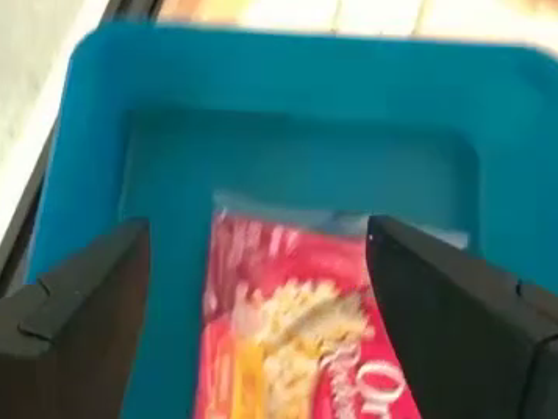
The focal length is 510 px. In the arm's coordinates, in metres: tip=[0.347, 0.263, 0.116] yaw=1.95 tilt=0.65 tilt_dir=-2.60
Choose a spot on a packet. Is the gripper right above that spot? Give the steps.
Packet: at (313, 315)
Spot straight below the gripper: (272, 264)
Error right in the picture: about 0.016 m
Error up in the picture: about -0.019 m
Picture right, in the arm's axes = (cos(yaw), sin(yaw)) = (cos(1.95), sin(1.95)) = (-0.370, 0.929)
Picture up, in the arm's axes = (-sin(yaw), cos(yaw)) = (-0.929, -0.370)
Move = error right * picture right + error up * picture up = 0.016 * (-0.370, 0.929) + (-0.019) * (-0.929, -0.370) = (0.012, 0.022) m
New position = tip + move = (0.347, 0.263) + (0.012, 0.022) = (0.359, 0.285) m
Length of the move = sqrt(0.012^2 + 0.022^2) = 0.025 m
Lined up (within 0.02 m)? 0.025 >= 0.02, so no
